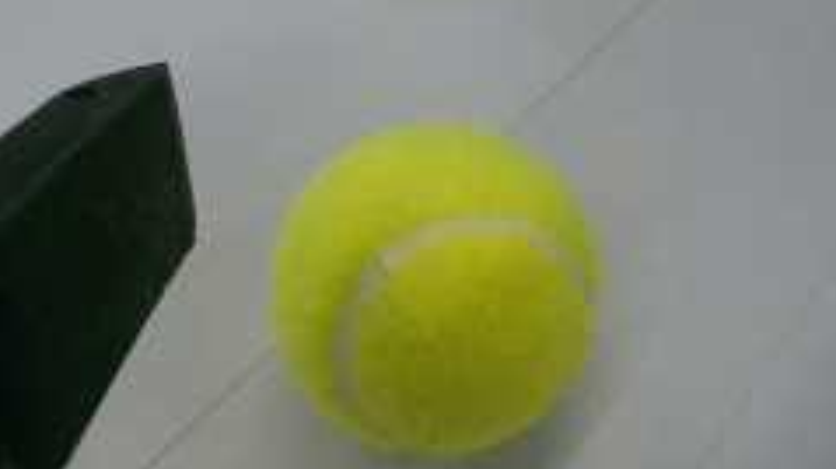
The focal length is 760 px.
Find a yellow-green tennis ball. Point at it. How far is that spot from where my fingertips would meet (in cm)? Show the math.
Where the fingertips would meet: pixel (518, 131), depth ≈ 10.8 cm
Yellow-green tennis ball: pixel (431, 260), depth ≈ 12.9 cm
Ahead = object depth − fingertip depth = 12.9 − 10.8 = 2.1 cm
Right of the fingertips ≈ -1.4 cm
Down from the fingertips ≈ 2.1 cm
Distance = √(ahead² + right² + down²) = √(2.1² + (-1.4)² + 2.1²) = 3.3 cm
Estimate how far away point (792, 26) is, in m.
0.252
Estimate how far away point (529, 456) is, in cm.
17.3
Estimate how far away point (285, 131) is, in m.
0.213
